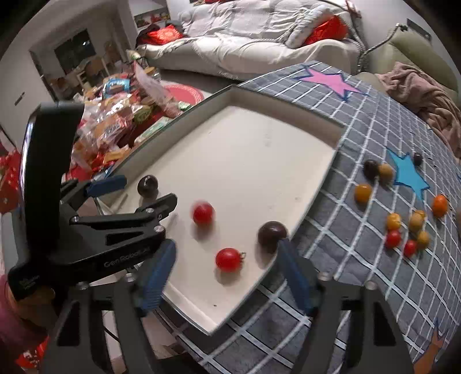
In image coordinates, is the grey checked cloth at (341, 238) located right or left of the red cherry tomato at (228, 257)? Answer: Right
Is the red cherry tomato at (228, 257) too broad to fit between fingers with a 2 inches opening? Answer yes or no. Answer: No
